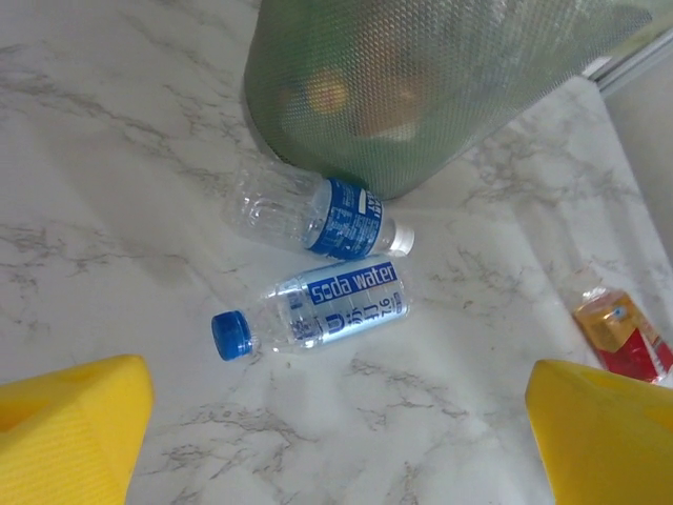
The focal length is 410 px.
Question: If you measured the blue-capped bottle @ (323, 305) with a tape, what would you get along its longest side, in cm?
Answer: Around 15.2 cm.

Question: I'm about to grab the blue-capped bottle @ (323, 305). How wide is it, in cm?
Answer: Around 5.3 cm.

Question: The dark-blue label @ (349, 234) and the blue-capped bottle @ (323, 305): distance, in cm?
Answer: Around 6.5 cm.

